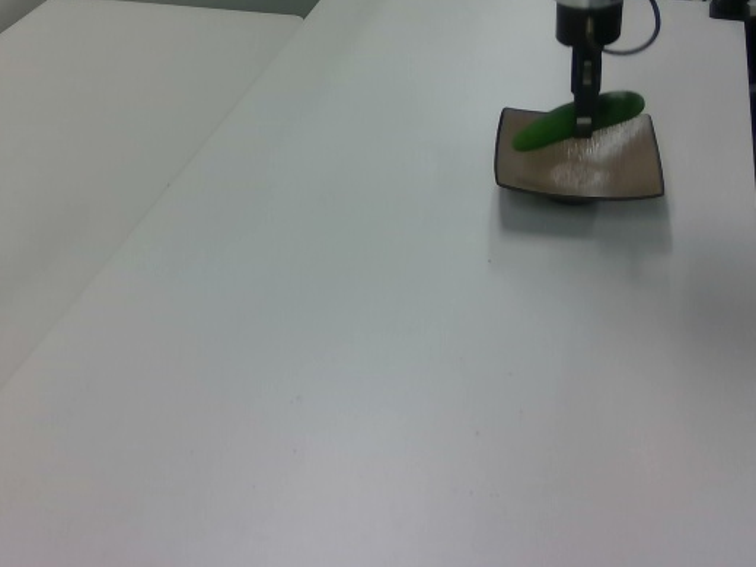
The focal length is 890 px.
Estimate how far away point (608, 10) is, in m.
1.034
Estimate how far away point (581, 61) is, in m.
1.063
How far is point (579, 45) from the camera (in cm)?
105.5
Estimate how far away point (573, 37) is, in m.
1.054
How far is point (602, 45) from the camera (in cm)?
105.1
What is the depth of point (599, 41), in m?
1.047
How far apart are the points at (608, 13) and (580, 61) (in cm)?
6.4
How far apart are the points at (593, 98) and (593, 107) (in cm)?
1.5
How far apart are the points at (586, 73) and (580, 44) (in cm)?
3.5
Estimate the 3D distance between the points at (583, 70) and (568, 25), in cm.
5.7
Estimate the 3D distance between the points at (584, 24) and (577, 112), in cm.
11.1
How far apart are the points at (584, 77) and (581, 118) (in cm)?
7.3
